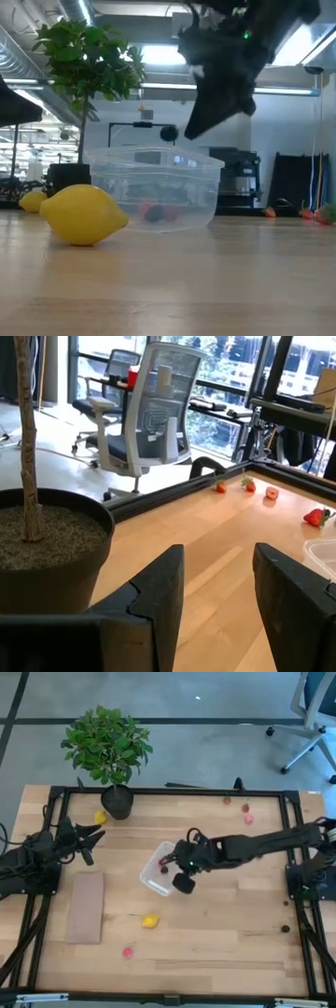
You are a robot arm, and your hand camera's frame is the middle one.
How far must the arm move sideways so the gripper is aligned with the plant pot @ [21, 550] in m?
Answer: left by 0.138
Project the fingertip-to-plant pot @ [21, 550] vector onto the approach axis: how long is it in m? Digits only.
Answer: 0.104
